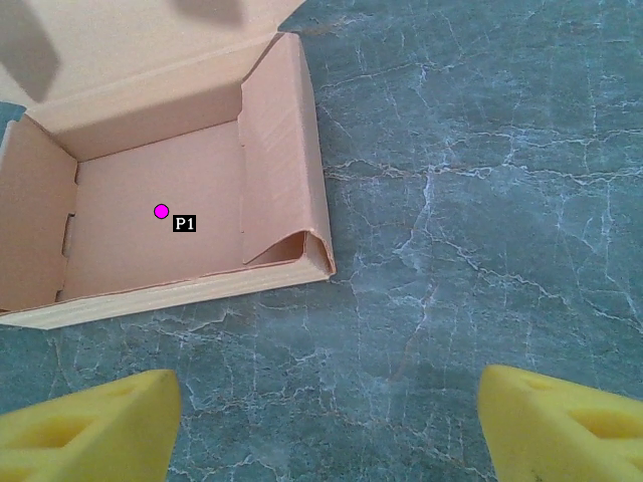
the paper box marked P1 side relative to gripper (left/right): left
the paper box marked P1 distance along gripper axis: 0.123 meters
